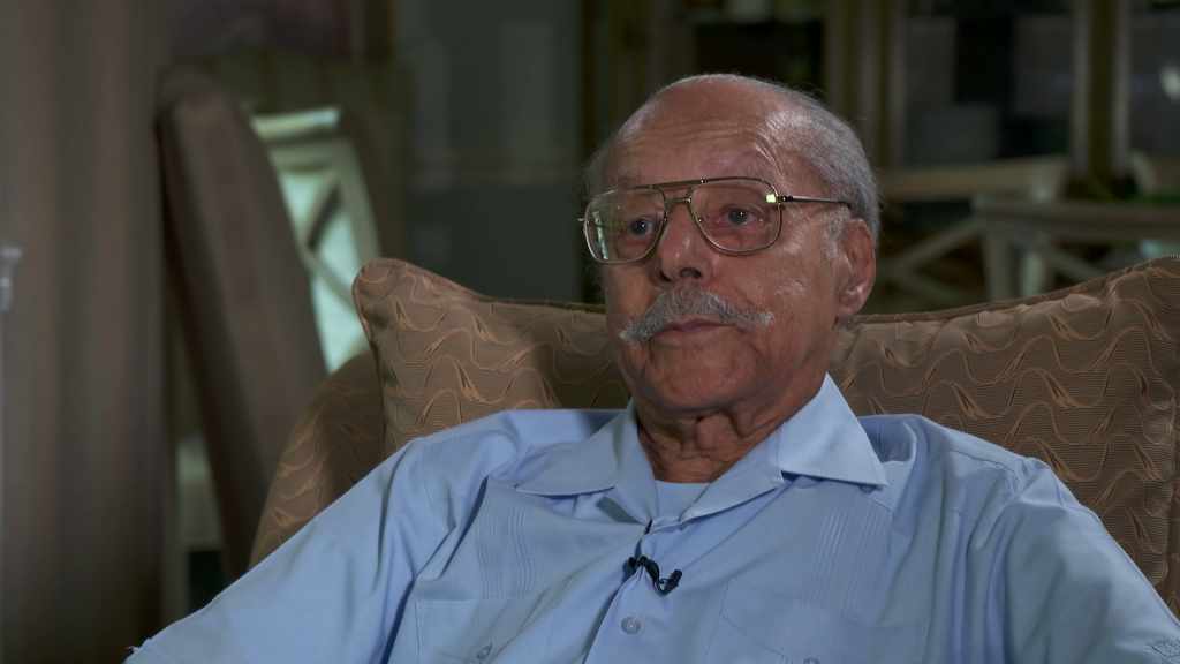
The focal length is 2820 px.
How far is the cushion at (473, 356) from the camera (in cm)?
180.1
